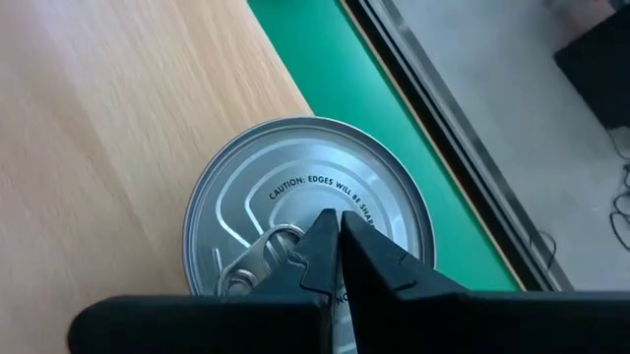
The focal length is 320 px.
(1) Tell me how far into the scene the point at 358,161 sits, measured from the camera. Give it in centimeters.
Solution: 11.5 cm.
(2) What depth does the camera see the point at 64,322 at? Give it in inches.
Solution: 3.8 in.
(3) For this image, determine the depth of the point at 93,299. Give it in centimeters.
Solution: 10.0 cm.
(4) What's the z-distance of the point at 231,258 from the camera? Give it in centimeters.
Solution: 10.1 cm.
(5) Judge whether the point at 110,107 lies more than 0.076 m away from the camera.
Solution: Yep.
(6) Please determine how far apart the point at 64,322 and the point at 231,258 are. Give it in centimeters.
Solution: 5.4 cm.
